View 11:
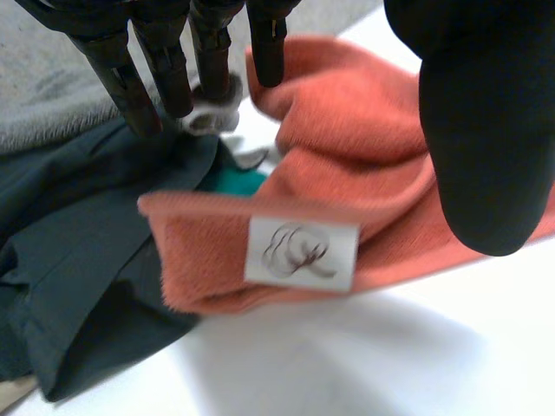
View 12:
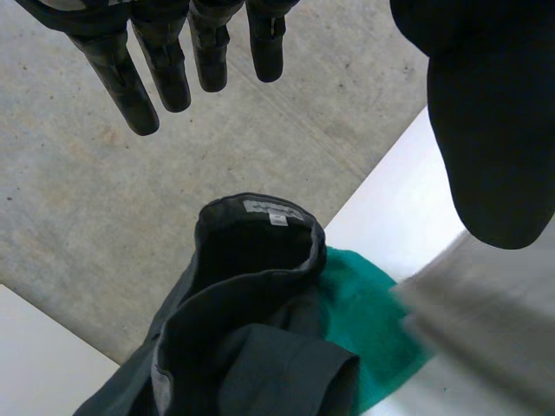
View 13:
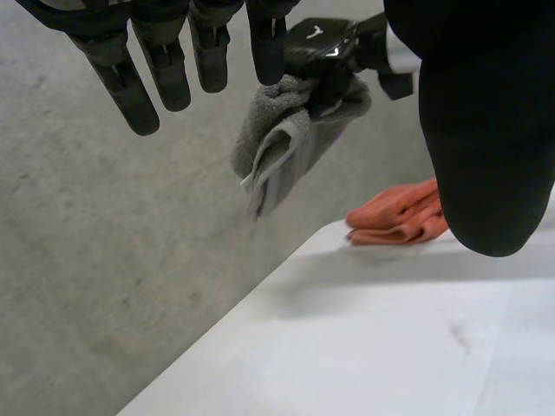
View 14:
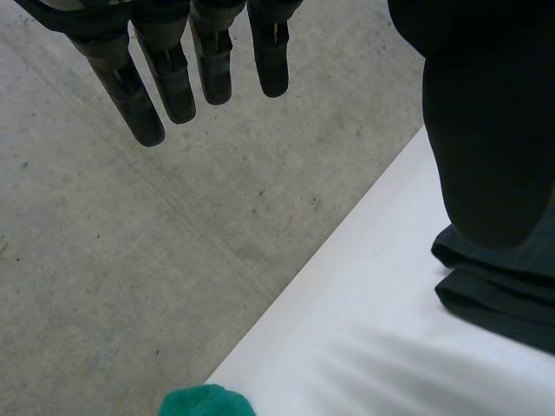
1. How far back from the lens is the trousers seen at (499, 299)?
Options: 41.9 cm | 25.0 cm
25.0 cm
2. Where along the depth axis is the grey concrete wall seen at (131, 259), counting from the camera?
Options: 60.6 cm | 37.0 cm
60.6 cm
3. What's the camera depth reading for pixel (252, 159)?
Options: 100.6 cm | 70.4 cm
70.4 cm
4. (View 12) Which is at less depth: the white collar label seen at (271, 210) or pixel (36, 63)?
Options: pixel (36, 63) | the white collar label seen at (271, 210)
the white collar label seen at (271, 210)
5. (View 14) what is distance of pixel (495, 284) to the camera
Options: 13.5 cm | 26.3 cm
26.3 cm
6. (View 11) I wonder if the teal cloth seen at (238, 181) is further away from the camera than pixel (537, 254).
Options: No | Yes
Yes
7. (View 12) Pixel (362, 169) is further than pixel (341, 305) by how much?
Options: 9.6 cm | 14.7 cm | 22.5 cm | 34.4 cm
34.4 cm
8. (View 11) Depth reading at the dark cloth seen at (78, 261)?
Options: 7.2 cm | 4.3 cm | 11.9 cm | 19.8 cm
19.8 cm
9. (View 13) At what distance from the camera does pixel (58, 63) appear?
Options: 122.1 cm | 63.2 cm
63.2 cm
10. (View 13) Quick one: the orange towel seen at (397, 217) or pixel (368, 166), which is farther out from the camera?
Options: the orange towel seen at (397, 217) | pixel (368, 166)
pixel (368, 166)
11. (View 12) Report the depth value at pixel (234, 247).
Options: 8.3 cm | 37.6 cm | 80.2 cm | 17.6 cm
37.6 cm
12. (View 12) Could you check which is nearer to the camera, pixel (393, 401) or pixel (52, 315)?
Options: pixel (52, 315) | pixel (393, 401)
pixel (393, 401)
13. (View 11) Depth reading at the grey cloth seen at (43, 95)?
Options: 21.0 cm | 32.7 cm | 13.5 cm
32.7 cm
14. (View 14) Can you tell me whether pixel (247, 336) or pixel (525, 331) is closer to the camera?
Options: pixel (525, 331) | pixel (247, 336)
pixel (525, 331)
